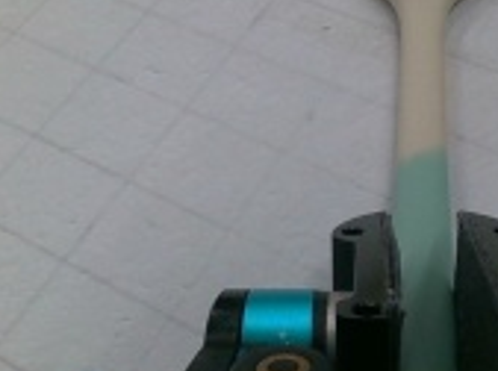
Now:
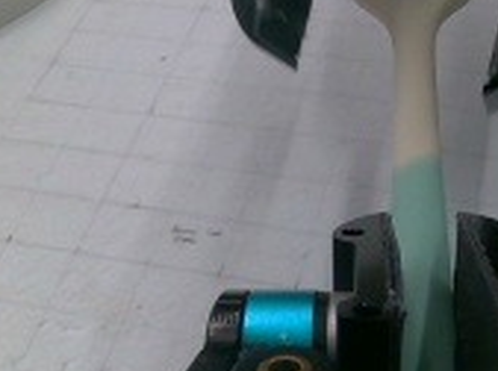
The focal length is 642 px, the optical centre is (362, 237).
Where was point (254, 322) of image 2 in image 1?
on the gripper
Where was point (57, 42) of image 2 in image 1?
out of view
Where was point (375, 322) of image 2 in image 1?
on the gripper
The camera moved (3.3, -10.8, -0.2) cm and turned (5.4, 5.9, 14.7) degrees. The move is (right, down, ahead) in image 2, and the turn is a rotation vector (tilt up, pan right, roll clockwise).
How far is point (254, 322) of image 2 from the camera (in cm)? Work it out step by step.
In image 1: it moves with the camera, so can't triangulate
Estimated depth ≈ 7.5 cm
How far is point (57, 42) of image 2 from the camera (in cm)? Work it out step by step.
In image 1: out of view, so can't triangulate
Estimated depth ≈ 25.2 cm
